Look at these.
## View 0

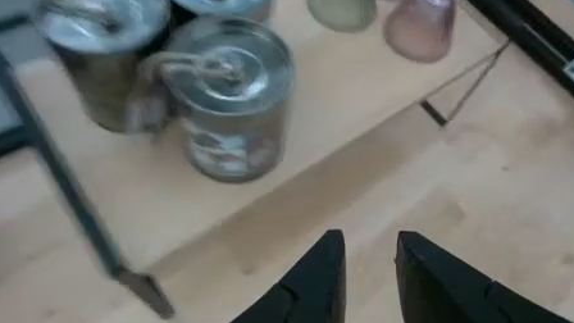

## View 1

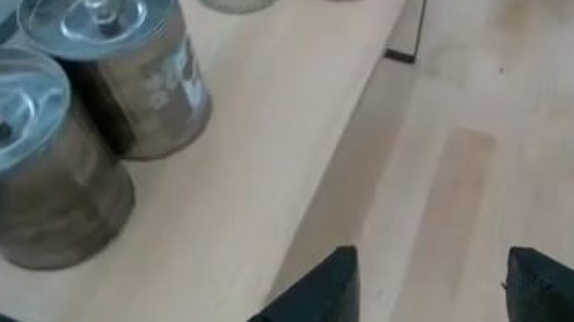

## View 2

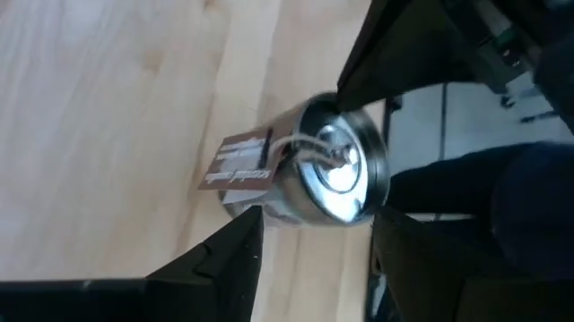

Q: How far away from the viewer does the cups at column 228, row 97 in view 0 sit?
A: About 239 millimeters.
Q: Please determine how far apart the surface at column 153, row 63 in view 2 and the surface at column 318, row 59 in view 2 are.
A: ~185 millimeters
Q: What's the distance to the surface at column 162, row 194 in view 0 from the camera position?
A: The depth is 303 millimeters.
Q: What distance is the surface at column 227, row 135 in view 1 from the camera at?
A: Roughly 344 millimeters from the viewpoint.
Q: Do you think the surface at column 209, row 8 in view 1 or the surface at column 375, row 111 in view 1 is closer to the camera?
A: the surface at column 209, row 8 in view 1
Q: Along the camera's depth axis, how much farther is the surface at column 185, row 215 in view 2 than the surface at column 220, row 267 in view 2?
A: The surface at column 185, row 215 in view 2 is 174 millimeters farther back.
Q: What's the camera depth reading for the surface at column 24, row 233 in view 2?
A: Somewhere near 178 millimeters.
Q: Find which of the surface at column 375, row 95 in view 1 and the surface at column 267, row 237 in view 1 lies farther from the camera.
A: The more distant is the surface at column 375, row 95 in view 1.
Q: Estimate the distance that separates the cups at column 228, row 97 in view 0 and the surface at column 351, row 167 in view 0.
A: 284 millimeters or so.
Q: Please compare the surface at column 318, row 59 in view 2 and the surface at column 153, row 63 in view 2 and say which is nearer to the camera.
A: The surface at column 153, row 63 in view 2 is in front.
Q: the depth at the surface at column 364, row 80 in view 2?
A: Close to 152 millimeters.
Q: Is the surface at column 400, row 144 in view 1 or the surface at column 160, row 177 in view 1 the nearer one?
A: The nearer one is the surface at column 160, row 177 in view 1.
